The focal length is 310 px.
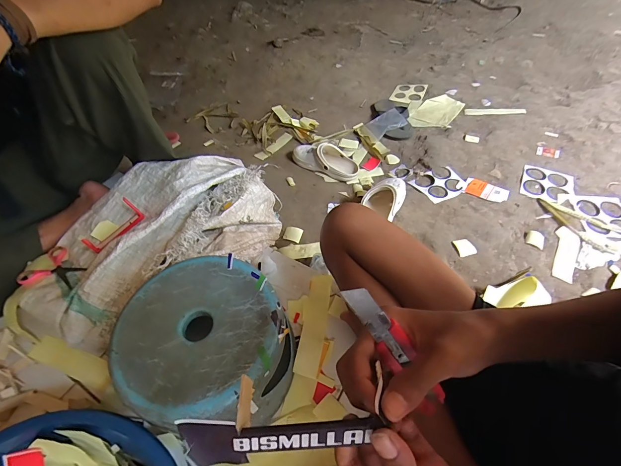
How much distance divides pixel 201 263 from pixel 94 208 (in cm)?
36.4

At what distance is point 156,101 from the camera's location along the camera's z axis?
1461mm

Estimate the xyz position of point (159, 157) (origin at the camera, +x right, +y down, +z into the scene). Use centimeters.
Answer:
(-33.1, -16.5, 68.2)

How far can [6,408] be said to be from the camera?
0.491 m

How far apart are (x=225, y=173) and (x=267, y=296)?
1.134 ft

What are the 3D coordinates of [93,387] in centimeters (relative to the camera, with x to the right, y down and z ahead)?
(-36.9, 26.2, 52.9)

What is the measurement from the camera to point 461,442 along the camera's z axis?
377 mm

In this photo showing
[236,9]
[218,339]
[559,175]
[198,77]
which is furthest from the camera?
[236,9]

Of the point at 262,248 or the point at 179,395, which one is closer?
the point at 179,395

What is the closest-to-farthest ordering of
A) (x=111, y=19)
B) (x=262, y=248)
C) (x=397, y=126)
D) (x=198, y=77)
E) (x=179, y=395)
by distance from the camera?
(x=179, y=395) → (x=111, y=19) → (x=262, y=248) → (x=397, y=126) → (x=198, y=77)

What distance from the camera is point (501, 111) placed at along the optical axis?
1156 millimetres

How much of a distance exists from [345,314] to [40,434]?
1.423 feet

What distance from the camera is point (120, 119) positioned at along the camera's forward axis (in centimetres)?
59.2

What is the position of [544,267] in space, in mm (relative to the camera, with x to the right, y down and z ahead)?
(566, 82, 752)

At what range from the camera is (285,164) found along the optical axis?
1.090 metres

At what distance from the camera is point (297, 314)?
1.953 feet

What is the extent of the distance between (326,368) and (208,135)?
1018 mm

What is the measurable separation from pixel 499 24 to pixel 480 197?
4.424 ft

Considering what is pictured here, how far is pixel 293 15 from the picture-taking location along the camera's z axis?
2061 millimetres

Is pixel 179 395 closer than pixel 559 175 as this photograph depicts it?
Yes

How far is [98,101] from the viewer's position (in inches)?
21.33

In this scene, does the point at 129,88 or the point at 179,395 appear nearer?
the point at 179,395

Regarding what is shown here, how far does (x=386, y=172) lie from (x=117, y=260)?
0.829 m
